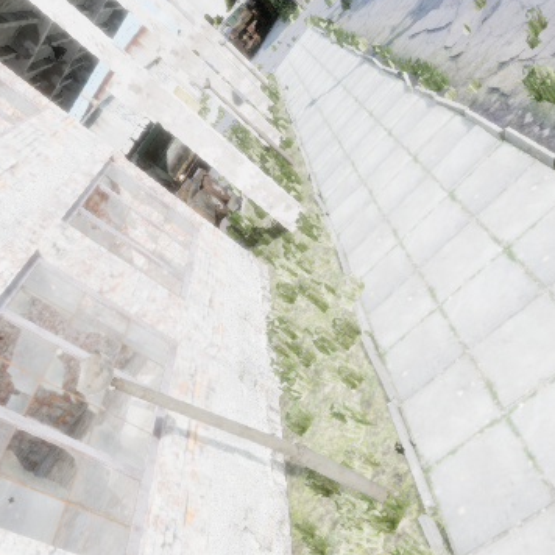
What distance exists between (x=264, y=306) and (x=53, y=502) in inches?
253

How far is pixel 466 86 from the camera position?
357 inches

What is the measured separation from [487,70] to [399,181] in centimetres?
234

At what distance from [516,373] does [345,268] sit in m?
4.30

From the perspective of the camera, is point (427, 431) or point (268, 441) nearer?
point (268, 441)

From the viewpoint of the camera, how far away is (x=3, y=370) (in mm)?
12961

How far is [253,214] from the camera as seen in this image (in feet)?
54.1

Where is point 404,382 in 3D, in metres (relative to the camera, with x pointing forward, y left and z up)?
(5.84, -1.54, -1.29)

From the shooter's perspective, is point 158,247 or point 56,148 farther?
point 158,247

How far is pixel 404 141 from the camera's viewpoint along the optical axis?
10133mm

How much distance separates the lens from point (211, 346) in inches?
297

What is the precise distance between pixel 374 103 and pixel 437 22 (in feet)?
7.34

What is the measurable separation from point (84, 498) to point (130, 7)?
14.2 meters

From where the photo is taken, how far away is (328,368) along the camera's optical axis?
6811mm

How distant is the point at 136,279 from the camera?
736 cm

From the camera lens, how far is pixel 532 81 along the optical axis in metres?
7.44

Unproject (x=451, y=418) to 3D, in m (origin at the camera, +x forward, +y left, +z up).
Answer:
(4.93, -1.81, -1.47)

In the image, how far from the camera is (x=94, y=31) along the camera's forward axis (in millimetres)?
10483

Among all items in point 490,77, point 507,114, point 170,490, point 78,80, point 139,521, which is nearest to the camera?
point 139,521

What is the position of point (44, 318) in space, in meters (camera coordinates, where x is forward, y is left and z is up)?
(12.34, 5.62, -1.09)

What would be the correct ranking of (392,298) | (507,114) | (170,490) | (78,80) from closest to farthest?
(170,490) < (392,298) < (507,114) < (78,80)

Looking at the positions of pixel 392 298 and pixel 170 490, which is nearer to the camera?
pixel 170 490

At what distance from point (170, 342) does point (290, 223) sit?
19.0 feet
